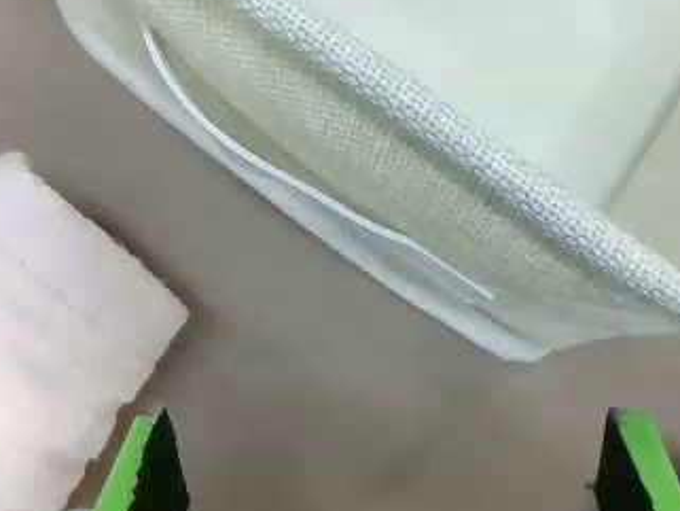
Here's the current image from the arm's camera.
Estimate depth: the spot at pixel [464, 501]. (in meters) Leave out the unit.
0.250
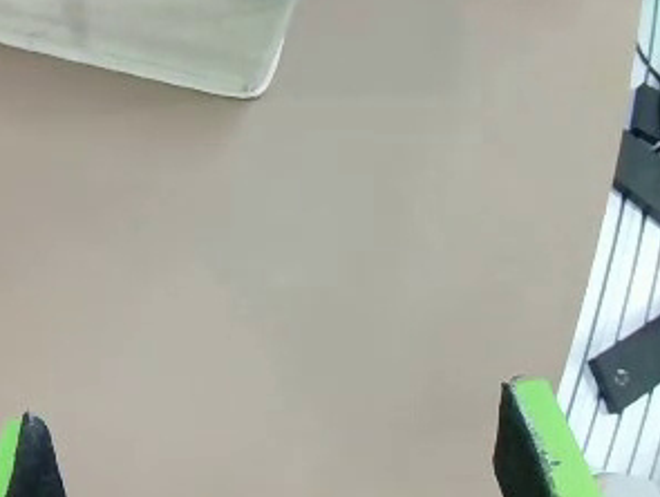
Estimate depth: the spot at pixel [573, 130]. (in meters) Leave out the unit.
0.649
